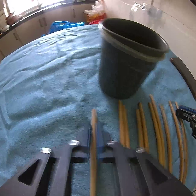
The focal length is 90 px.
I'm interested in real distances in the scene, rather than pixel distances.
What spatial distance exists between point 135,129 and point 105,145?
77mm

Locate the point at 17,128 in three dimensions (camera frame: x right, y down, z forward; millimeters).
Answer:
(-145, 54, 113)

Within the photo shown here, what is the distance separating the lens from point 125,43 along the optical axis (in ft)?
0.211

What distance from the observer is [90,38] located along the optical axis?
0.236 metres

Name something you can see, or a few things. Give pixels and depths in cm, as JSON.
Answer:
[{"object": "dark cup", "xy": [125, 72], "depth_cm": 9.5}]

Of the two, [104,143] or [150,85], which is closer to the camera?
[104,143]

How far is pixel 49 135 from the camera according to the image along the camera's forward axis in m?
0.116

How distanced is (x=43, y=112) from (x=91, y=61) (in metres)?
0.138

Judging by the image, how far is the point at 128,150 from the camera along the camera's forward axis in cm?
6.5

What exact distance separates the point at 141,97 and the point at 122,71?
0.082m

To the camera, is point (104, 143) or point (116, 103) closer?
point (104, 143)

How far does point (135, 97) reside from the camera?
0.153 metres

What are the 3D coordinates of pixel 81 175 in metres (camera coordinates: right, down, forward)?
(-0.021, 0.108, 0.093)

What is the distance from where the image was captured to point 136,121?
13.4 cm

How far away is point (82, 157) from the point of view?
2.35 inches

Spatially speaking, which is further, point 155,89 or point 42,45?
point 42,45

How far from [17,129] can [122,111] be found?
187mm

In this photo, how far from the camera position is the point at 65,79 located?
162mm
